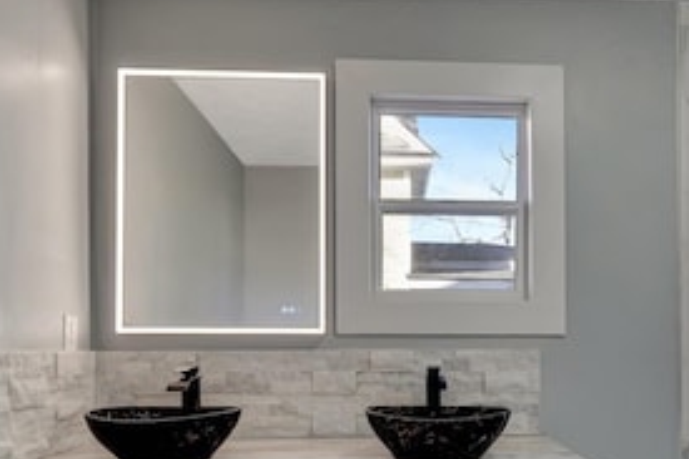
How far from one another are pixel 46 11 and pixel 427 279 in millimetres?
1409

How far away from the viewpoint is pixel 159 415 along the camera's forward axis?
6.78 feet

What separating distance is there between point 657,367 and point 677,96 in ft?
3.23

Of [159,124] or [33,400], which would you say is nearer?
[33,400]

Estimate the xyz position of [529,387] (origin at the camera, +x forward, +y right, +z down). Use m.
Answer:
(2.15, 0.66, 0.56)

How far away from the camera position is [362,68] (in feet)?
7.80

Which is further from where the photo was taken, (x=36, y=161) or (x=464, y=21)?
(x=464, y=21)

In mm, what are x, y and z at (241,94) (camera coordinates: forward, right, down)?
(2423, -336, -444)

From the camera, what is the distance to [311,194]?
2.34 meters

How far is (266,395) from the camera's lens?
2.20 m

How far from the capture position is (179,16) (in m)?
2.46

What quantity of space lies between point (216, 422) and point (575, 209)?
1420mm

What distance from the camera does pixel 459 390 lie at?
2160 mm

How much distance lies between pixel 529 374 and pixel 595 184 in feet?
2.38

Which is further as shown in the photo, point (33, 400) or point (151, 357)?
point (151, 357)

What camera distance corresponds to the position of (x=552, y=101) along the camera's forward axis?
2.33m

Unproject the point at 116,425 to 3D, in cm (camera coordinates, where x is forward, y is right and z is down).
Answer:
(166, -57, 51)

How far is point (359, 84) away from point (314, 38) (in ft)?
0.74

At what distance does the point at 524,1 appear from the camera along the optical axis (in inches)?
94.9

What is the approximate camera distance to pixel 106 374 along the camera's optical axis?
223 cm

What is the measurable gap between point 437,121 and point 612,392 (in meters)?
1.16
